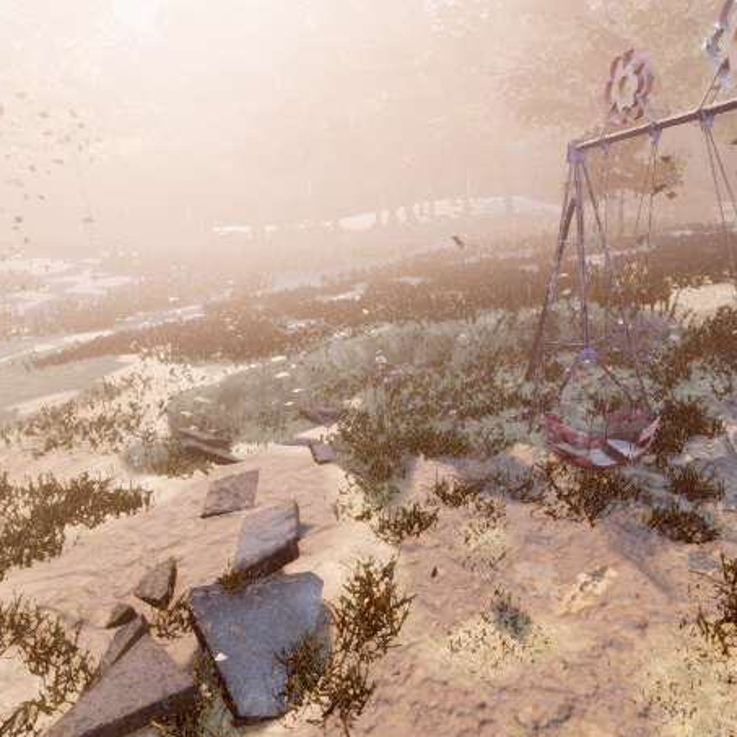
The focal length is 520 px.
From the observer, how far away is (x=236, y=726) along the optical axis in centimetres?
612

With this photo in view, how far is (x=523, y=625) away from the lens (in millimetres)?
6881

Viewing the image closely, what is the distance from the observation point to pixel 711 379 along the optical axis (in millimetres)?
12750

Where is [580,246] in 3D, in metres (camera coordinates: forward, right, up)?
(10.78, 4.57, 2.64)

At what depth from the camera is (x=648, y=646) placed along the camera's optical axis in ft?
20.0

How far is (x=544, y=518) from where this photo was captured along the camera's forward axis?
9081mm

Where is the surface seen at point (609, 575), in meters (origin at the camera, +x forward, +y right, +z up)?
(7.54, 3.52, -2.98)

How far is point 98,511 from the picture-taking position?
11146 mm

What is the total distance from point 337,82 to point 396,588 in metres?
55.6

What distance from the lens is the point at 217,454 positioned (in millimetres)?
12794

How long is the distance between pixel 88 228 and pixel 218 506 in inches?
2184

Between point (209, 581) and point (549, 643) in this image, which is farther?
point (209, 581)

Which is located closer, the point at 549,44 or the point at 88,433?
the point at 88,433

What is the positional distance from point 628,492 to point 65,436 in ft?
44.7

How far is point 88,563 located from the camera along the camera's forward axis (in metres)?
9.57

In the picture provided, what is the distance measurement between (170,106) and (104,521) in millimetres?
59871

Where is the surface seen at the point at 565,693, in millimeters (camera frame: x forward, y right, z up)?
(5755, 2158, -3515)

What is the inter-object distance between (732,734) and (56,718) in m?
7.43

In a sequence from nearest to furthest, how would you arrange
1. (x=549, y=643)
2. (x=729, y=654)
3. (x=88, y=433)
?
(x=729, y=654) < (x=549, y=643) < (x=88, y=433)

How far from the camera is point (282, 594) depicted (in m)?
7.90

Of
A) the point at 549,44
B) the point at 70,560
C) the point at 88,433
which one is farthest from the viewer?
the point at 549,44

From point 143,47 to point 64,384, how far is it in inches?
1914

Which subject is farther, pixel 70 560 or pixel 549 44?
pixel 549 44
